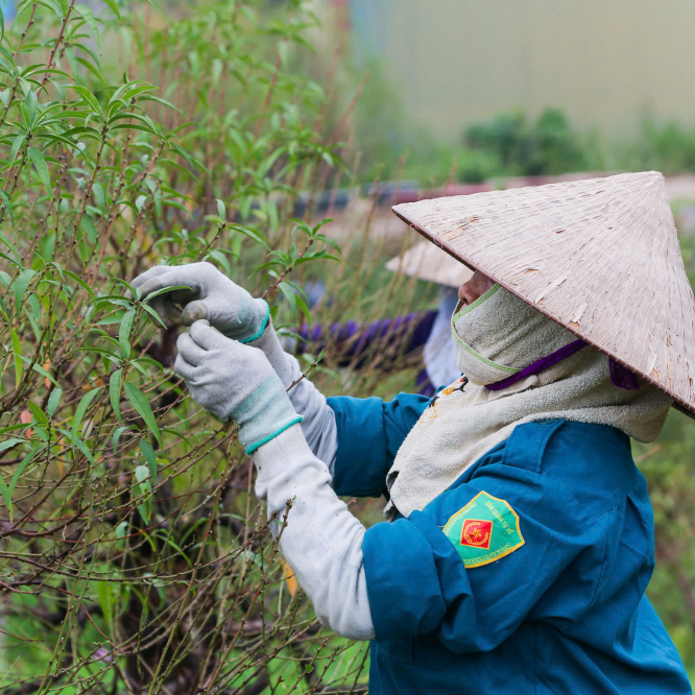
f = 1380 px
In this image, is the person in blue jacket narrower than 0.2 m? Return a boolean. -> false
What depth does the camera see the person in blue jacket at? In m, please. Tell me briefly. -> Roughly 1.44 m from the viewpoint.
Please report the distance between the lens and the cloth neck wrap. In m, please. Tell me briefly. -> I'd say 1.51 m.
